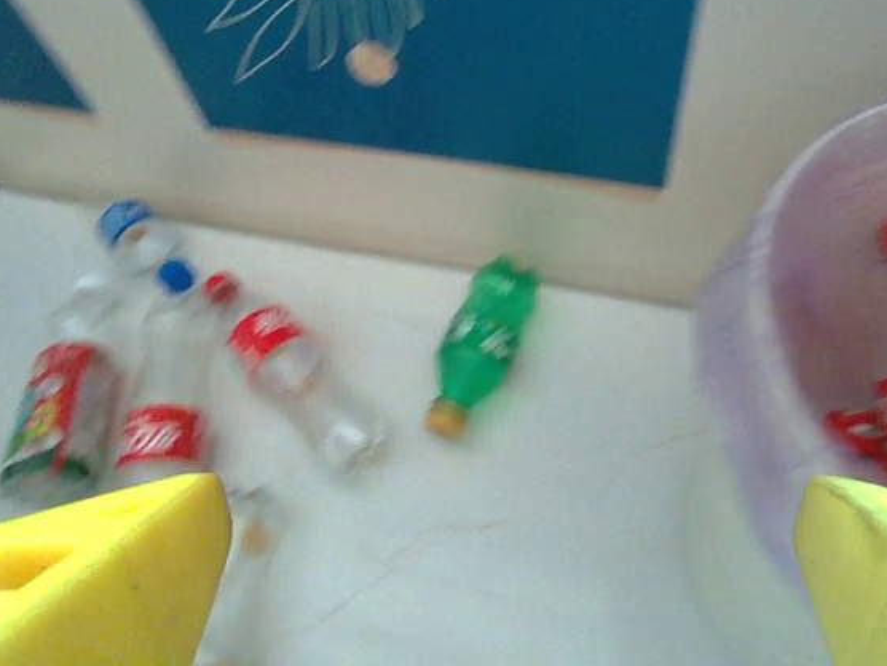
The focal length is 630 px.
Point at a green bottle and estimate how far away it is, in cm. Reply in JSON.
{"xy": [484, 333], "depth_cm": 50.2}
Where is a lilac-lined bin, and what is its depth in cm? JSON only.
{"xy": [763, 333], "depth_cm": 21.3}
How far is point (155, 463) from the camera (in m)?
0.459
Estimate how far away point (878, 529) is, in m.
0.074
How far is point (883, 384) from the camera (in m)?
0.320
